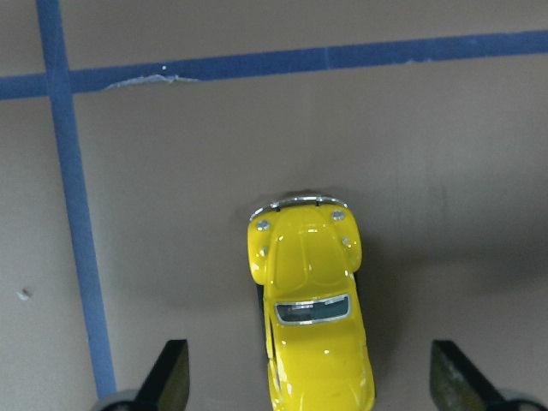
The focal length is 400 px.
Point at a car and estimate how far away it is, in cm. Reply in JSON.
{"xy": [303, 239], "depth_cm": 15.5}
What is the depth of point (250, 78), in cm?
17.6
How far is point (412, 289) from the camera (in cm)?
19.1
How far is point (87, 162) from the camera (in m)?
0.18
